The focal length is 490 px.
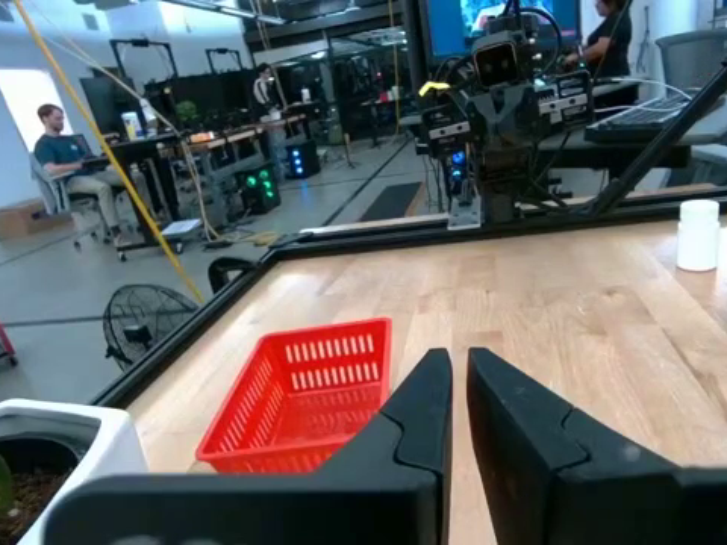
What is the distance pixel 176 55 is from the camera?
4.639 meters

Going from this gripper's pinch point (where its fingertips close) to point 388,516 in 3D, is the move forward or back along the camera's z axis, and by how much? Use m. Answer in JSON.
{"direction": "back", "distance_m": 0.074}

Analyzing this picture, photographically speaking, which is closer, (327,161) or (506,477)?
(506,477)

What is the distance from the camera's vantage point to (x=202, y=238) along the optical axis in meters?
4.269

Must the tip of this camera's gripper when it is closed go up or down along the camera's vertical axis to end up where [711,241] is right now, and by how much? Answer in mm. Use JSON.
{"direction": "up", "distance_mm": 53}

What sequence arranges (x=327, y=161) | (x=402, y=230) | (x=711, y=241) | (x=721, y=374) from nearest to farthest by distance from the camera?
(x=721, y=374) < (x=711, y=241) < (x=402, y=230) < (x=327, y=161)

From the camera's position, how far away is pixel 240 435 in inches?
13.43

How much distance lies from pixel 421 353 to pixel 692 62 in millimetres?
1850

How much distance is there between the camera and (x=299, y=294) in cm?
65.6

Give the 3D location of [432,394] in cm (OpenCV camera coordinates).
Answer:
(1.1, 2.0, 7.9)

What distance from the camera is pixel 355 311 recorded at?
574mm

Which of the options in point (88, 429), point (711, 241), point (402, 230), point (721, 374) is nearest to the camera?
point (88, 429)

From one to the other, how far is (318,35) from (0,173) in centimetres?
328.0

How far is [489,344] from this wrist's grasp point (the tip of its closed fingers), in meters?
0.353

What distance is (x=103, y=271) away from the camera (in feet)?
13.229

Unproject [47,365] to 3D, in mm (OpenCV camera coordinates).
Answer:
(-1643, 489, 2701)

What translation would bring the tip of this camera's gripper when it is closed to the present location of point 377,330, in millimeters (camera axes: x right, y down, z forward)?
(-8, 28, 295)

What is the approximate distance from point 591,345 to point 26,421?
39.2 cm

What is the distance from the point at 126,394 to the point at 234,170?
406.1cm

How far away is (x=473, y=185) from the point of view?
0.778 metres

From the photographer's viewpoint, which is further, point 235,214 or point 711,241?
point 235,214

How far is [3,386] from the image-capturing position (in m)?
2.576

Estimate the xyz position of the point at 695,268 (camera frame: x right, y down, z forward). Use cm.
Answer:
(36.0, -0.4, 49.7)

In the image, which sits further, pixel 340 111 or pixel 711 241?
pixel 340 111

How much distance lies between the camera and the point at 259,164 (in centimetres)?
445.1

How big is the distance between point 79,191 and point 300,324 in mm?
4451

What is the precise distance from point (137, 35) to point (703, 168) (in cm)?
481.8
